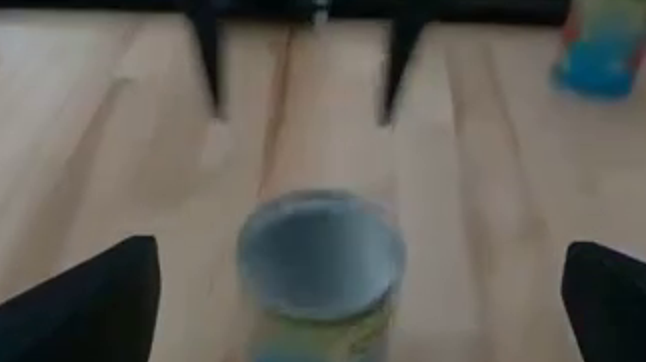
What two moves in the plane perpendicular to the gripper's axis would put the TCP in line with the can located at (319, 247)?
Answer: Left by 0.4 inches / down by 2.7 inches
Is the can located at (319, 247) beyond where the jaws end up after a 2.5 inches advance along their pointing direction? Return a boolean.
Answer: True
